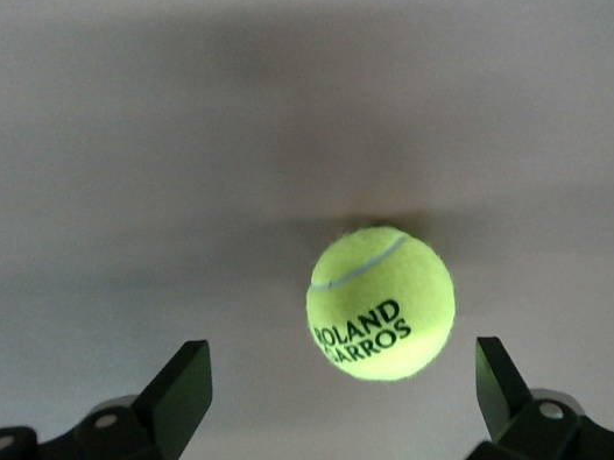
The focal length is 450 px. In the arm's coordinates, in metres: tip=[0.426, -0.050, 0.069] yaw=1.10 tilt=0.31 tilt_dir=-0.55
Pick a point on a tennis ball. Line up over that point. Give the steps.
Tennis ball: at (382, 305)
Spot straight below the gripper: (346, 319)
Offset right in the picture ~ 0.015 m
Offset up in the picture ~ 0.006 m
Picture right, in the arm's axes = (cos(yaw), sin(yaw)) = (cos(1.10), sin(1.10)) = (0.454, 0.891)
Picture up, in the arm's axes = (-sin(yaw), cos(yaw)) = (-0.891, 0.454)
Move = offset right * picture right + offset up * picture up = 0.015 * (0.454, 0.891) + 0.006 * (-0.891, 0.454) = (0.001, 0.016) m
Target = tip + move = (0.426, -0.050) + (0.001, 0.016) = (0.427, -0.034) m
Distance to move = sqrt(0.001**2 + 0.016**2) = 0.016 m
Lined up before the move (within 0.02 m)? 0.016 < 0.02, so yes
